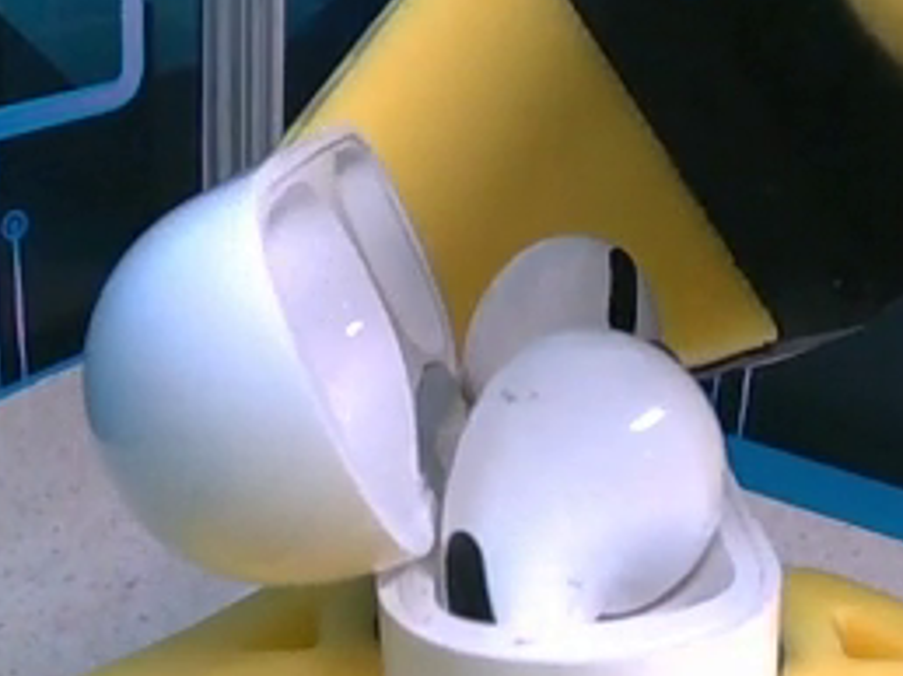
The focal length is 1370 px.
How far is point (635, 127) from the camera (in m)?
0.144
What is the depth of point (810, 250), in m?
0.152
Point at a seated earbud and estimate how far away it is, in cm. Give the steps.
Position in the image: (586, 478)
Edges: (549, 629), (626, 338)
Apparent size = √((626 - 549)² + (629 - 338)²) = 301 px
Actual size ≈ 1.6 cm
Depth = focal length · actual size / apparent size = 1370 · 1.6 / 301 = 7.3 cm
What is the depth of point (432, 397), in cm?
7.4
